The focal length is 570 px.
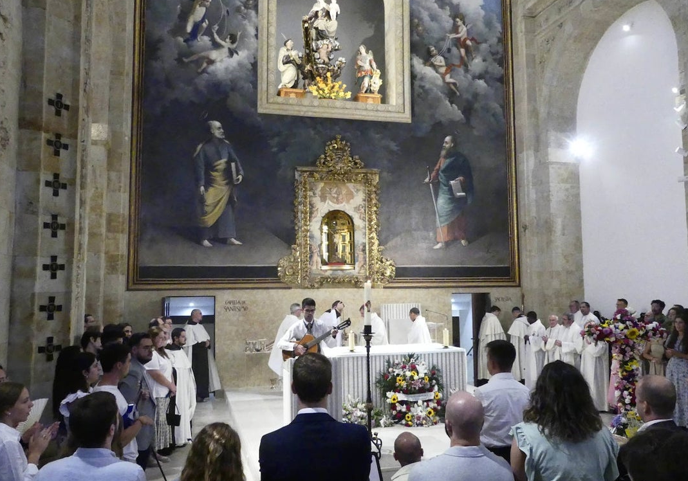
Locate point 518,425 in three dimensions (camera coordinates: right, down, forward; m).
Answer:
(0.90, 0.95, 2.97)

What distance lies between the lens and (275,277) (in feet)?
42.9

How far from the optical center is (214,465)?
2.16 m

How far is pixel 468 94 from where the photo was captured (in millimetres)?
14572

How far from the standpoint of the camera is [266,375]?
12732mm

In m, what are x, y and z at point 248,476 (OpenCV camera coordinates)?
(-1.19, 2.94, 7.22)

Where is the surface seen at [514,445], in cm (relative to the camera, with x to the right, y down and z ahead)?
(87, 105, 295)

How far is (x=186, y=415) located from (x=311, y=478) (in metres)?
6.41

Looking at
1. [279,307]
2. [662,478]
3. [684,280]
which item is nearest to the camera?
[662,478]

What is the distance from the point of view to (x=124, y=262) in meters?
12.1

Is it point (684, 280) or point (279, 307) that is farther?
point (279, 307)

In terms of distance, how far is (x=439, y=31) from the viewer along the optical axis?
1453 cm

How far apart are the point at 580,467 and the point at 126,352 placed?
127 inches

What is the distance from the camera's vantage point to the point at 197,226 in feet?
41.5

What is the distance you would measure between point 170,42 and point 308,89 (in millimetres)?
3275

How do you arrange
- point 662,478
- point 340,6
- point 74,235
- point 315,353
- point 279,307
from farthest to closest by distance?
point 340,6, point 279,307, point 74,235, point 315,353, point 662,478

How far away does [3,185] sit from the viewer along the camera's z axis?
5629 millimetres

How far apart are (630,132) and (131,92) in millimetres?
10942

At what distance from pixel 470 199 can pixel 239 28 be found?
271 inches

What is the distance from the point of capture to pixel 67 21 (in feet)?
21.4

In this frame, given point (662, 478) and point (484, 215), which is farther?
point (484, 215)

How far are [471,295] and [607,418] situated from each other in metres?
6.61
